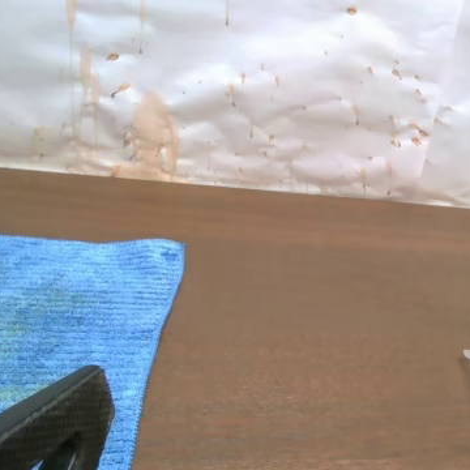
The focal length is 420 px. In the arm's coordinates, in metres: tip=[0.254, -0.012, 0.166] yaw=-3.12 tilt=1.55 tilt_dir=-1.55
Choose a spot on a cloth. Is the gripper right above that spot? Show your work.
Cloth: pixel (18, 308)
Where the gripper would land: below the image
Gap right in the image ≈ -0.220 m
Gap up in the image ≈ 0.190 m
Image right, in the arm's axes = (cos(yaw), sin(yaw)) = (cos(-3.12), sin(-3.12)) = (-1.000, -0.022)
Image up, in the arm's axes = (-sin(yaw), cos(yaw)) = (0.022, -1.000)
Move = gap right × image right + gap up × image up = -0.220 × (-1.000, -0.022) + 0.190 × (0.022, -1.000) = (0.224, -0.185) m
New position = tip + move = (0.254, -0.012) + (0.224, -0.185) = (0.478, -0.197) m
Length of the move = √(0.224² + (-0.185)²) = 0.291 m
Lined up (within 0.02 m)? 0.291 ≥ 0.02, so no
